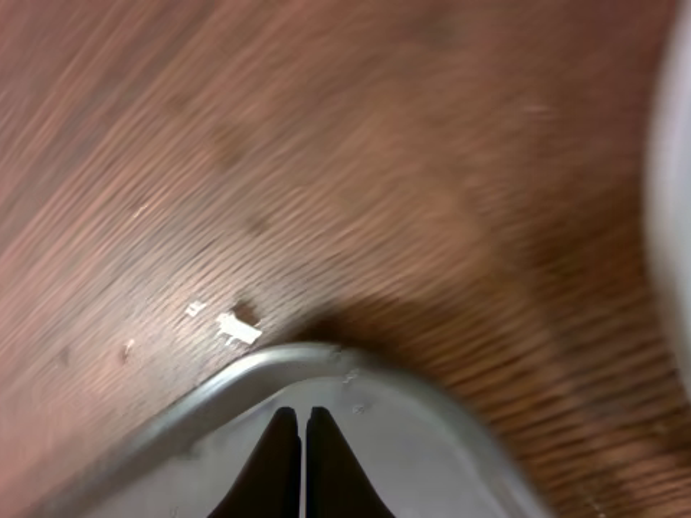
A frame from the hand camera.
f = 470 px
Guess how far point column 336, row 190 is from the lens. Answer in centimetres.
Roughly 12 centimetres.
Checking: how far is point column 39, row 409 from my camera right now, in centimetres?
Roughly 17 centimetres.
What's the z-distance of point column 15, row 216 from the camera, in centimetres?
Roughly 16 centimetres.
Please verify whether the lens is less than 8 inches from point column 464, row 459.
Yes.
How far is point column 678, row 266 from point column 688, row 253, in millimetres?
Roughly 3 millimetres.
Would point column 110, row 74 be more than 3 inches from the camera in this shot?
Yes.
